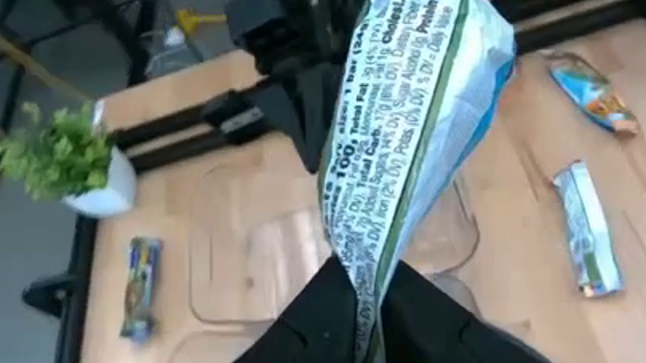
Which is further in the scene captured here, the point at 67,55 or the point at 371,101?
the point at 67,55

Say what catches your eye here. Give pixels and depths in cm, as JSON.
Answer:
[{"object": "white-and-blue granola bar", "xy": [410, 104], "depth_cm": 8.9}]

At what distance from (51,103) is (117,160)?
2.293m

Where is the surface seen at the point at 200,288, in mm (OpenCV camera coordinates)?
(-142, 124, 592)

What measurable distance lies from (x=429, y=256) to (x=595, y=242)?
150 millimetres

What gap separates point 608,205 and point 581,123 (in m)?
0.101

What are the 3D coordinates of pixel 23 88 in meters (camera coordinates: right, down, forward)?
(-1.635, -0.505, 2.771)

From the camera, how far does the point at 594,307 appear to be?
0.453 metres

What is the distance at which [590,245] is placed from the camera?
468 millimetres

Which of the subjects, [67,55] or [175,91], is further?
[67,55]

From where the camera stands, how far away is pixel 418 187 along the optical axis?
0.288 feet

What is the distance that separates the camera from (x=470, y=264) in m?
0.508

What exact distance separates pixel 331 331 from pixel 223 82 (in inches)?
29.08

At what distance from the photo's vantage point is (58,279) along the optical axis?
63.1cm

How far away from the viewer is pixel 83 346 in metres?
0.600

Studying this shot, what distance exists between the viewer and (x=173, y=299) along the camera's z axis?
1.955ft

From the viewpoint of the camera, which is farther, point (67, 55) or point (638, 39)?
point (67, 55)

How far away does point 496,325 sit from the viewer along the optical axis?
0.470 metres
